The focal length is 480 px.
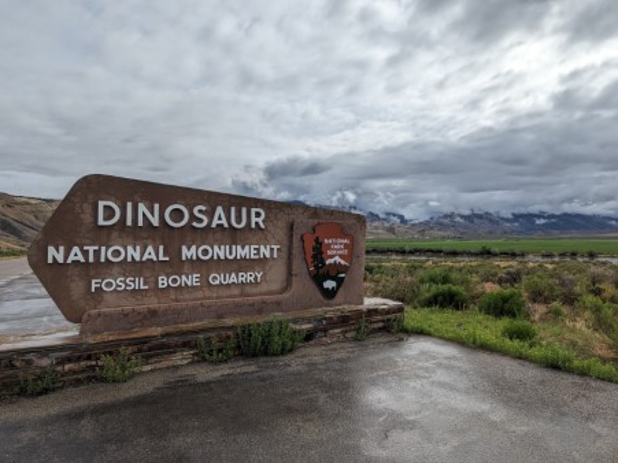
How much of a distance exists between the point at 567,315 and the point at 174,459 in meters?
10.1

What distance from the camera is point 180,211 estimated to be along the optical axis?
690 cm

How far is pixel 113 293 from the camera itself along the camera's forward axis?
641 cm

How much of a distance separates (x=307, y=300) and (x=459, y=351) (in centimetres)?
255

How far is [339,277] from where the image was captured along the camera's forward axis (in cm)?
834

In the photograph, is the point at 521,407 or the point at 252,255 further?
the point at 252,255

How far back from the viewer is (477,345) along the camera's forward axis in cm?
740

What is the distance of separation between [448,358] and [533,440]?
2784 mm

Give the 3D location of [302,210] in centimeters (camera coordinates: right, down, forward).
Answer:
(-11, -35, 799)

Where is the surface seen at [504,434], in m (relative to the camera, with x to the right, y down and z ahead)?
(1.74, 1.81, 4.15)

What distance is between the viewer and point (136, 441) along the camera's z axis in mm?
4160

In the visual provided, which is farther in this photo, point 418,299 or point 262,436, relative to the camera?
point 418,299

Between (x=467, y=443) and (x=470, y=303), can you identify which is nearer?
(x=467, y=443)

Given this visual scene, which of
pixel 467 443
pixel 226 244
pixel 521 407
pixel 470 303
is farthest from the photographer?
pixel 470 303

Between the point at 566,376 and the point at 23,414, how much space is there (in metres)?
6.12

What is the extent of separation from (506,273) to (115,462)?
19745mm

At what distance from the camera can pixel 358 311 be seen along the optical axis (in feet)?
26.5

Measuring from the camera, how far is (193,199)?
7001 millimetres

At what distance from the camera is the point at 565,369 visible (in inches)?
241

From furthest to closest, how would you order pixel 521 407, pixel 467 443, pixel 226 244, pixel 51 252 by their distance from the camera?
pixel 226 244, pixel 51 252, pixel 521 407, pixel 467 443

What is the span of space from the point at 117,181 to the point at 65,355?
2.23 m

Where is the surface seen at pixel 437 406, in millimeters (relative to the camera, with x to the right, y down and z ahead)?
(1339, 1816, 4893)

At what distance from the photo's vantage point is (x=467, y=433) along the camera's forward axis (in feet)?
13.8
